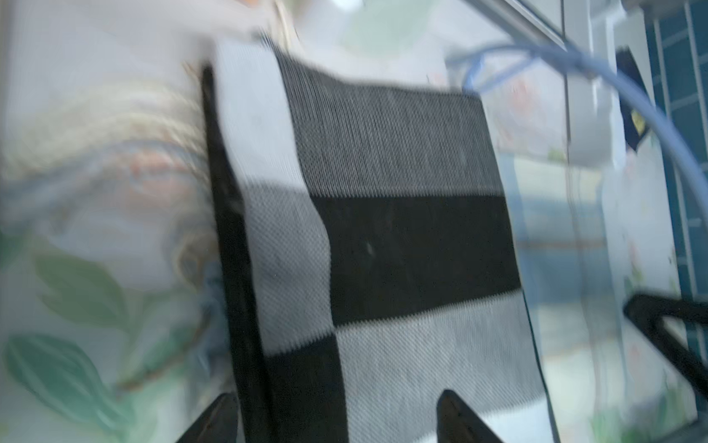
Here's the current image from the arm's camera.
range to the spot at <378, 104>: 19.1 cm
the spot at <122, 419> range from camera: 12.5 cm
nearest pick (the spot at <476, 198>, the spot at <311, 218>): the spot at <311, 218>
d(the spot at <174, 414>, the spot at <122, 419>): 2.2 cm
